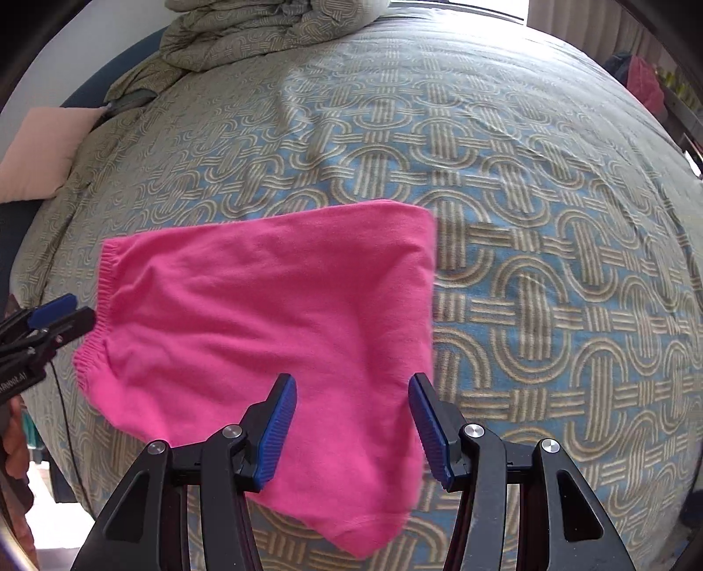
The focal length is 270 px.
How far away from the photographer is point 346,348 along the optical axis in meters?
0.152

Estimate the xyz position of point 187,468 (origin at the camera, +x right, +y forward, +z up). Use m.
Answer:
(-0.051, 0.061, -0.049)

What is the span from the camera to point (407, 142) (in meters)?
0.232

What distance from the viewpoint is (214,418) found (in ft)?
0.467

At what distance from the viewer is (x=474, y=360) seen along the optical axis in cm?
15.4

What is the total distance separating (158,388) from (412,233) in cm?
20.6

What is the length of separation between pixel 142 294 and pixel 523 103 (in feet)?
1.639

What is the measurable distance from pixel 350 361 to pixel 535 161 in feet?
0.878

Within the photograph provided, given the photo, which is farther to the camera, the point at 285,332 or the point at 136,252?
the point at 136,252

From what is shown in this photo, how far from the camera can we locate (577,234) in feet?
0.551

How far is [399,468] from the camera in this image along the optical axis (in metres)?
0.116

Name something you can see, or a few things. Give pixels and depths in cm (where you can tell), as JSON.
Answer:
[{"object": "pale pink pillow", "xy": [44, 153]}, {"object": "pants", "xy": [273, 316], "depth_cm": 16.4}]

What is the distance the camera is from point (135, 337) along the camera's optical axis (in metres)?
0.172

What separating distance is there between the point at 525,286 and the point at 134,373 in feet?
0.989

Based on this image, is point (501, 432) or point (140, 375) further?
point (140, 375)

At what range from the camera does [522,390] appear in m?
0.141

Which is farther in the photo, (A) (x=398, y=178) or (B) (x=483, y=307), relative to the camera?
(A) (x=398, y=178)

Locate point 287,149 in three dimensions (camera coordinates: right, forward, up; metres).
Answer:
(-0.075, 0.268, 0.181)
